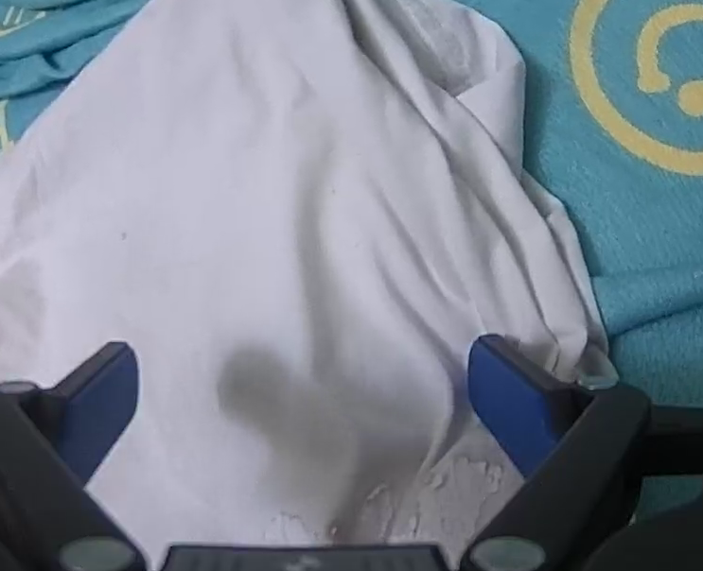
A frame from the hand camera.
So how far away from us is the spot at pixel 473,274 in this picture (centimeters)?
Approximately 17.1 cm
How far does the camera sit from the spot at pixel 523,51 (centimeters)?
Approximately 20.4 cm
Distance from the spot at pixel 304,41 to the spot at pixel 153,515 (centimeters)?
Approximately 15.1 cm
